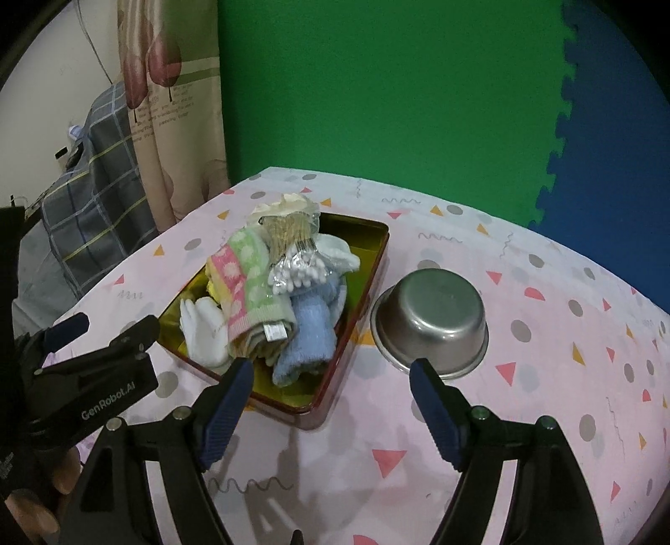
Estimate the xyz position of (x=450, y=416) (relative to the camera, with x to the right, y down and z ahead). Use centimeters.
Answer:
(4.0, 4.2, 7.1)

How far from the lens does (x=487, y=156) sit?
0.344 m

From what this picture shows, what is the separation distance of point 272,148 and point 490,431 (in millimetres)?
689

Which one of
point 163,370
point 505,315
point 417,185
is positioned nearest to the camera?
point 163,370

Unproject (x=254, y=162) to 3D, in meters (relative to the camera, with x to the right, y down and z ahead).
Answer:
(-0.211, -0.358, 0.637)

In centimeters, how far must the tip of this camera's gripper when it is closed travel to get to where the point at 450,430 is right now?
7.2

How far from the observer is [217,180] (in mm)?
606

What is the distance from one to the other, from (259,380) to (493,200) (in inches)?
18.61

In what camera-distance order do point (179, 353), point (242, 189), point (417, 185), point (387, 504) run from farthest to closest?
point (242, 189) > point (417, 185) > point (179, 353) > point (387, 504)

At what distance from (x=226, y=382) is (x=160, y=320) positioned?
0.175 meters

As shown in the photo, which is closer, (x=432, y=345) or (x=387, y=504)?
(x=387, y=504)

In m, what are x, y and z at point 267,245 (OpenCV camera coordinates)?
(-0.055, -0.040, 0.222)

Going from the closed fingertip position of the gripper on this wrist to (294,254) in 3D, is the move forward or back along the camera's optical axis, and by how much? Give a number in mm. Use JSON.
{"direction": "forward", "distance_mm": 50}

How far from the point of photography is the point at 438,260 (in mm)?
318

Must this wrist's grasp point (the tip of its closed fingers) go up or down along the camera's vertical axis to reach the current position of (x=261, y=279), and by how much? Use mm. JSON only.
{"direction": "up", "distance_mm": 45}

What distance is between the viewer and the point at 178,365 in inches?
8.92

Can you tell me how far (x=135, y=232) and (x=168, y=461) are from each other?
0.856 m

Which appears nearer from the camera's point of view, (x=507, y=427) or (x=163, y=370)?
(x=507, y=427)

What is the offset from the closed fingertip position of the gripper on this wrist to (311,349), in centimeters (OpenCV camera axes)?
(-1.4, 0.4, 4.4)

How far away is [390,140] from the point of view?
1.393 feet

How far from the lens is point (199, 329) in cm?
21.4

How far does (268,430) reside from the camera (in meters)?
0.185

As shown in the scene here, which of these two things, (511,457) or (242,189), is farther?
(242,189)

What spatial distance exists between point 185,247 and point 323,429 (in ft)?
1.150

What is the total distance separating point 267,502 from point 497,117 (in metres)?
0.571

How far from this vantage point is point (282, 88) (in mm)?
450

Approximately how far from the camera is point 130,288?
31.2cm
